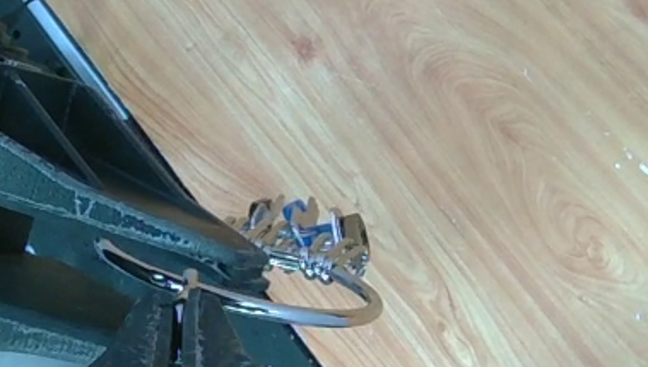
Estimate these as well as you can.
Q: Quick one: depth of the spot at (106, 9)? Answer in a sentence.
A: That's 485 millimetres.
Q: Along the viewing direction, how far away is the spot at (101, 38)? Tell me briefly.
A: 486 millimetres from the camera.
Q: Please report the distance between the lens and the spot at (349, 364). Tell me briefly.
A: Roughly 464 millimetres from the viewpoint.
Q: Tell me the distance from the viewpoint to the spot at (57, 17). Tell me briefly.
A: 494 millimetres, roughly.
Q: Find the depth of the spot at (416, 318). Answer in a sentence.
A: I'd say 455 millimetres.
Q: Tell me how far into the scene the spot at (388, 75) sits, measured from the camera. Tell me briefly.
A: Depth: 452 millimetres.
Q: Between the spot at (349, 364) and the spot at (494, 361), what's the distance? Answer in a sentence.
A: They're about 84 millimetres apart.
